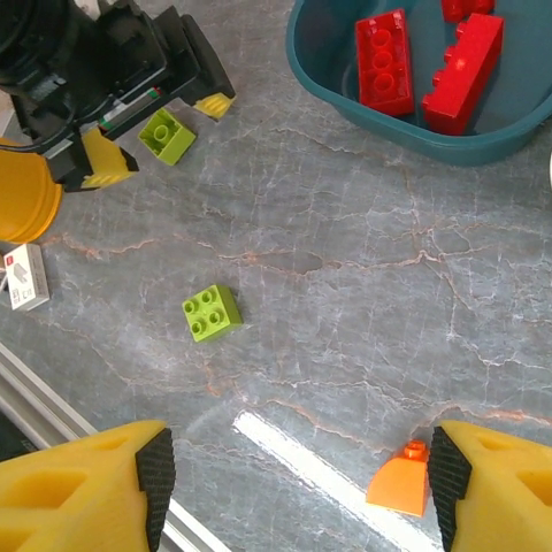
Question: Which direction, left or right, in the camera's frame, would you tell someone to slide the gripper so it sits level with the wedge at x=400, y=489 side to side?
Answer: right

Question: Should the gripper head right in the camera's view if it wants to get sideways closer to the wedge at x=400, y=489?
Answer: yes

